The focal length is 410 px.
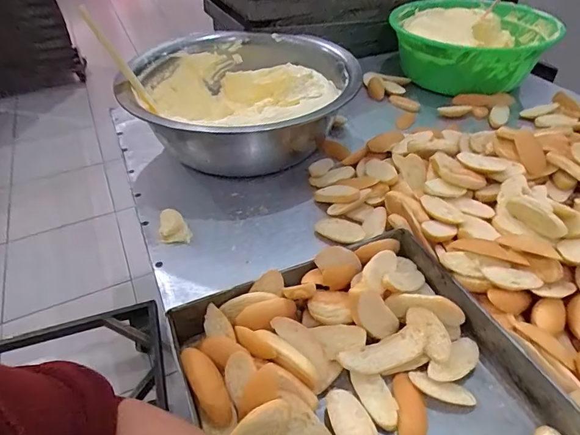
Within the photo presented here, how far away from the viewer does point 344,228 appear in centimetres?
67.7

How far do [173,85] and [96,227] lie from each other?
83.3 cm

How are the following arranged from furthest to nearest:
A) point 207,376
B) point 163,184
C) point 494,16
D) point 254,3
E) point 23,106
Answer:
point 23,106, point 494,16, point 254,3, point 163,184, point 207,376

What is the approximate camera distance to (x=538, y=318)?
19.99 inches

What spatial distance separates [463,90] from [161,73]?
29.07 inches

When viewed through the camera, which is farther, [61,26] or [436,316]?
[61,26]

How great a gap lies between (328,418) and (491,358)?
217 millimetres

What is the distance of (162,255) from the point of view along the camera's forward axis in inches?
26.08

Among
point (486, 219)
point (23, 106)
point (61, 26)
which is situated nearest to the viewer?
point (486, 219)

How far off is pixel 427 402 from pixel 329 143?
54.0cm

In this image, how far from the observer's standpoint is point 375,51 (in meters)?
1.282

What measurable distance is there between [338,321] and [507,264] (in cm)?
24.8

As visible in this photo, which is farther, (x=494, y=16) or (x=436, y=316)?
(x=494, y=16)

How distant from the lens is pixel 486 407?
47.5 centimetres

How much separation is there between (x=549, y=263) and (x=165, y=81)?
32.24 inches

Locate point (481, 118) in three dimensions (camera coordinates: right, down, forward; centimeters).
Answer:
(45.5, -23.4, 97.3)

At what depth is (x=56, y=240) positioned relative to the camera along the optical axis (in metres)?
1.531

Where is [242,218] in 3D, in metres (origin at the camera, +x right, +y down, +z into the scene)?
(-0.083, 0.002, 0.719)

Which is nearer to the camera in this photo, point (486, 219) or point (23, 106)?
point (486, 219)

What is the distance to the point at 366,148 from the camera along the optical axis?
32.36 inches

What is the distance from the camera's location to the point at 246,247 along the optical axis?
673mm

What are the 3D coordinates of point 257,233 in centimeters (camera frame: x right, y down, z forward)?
(-5.6, 2.7, 69.8)

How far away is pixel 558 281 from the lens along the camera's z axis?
1.759ft
